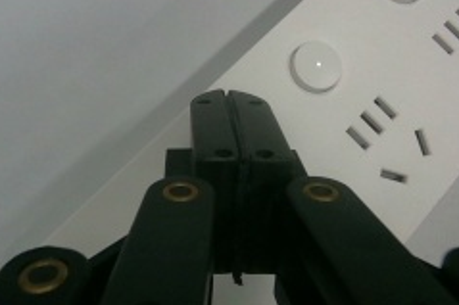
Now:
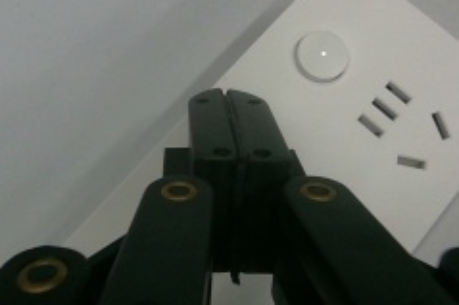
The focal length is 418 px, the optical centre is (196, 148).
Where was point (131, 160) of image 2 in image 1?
[205, 75]
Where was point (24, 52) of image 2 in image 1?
out of view
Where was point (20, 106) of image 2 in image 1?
[99, 16]
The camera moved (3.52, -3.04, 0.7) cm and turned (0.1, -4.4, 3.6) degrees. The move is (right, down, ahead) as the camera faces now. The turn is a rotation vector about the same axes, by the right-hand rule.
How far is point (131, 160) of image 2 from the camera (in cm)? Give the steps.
In image 1: (205, 75)
Lens distortion: small
Without the rotation = (205, 75) rotated by (-0.1, 4.4, -3.6) degrees = (233, 74)
Parallax in x = 233 − 131 = 102 px
Pixels from centre = 233 − 196 = 37 px
Depth = (focal length × move right − pixels from centre × move ahead) ÷ parallax = (418 × 3.52 − 37 × 0.7) ÷ 102 = (1471.36 − 25.9) ÷ 102 = 1445.46 ÷ 102 = 14.2 cm
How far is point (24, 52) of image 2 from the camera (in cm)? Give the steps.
In image 1: out of view, so can't triangulate
Estimated depth ≈ 14.9 cm
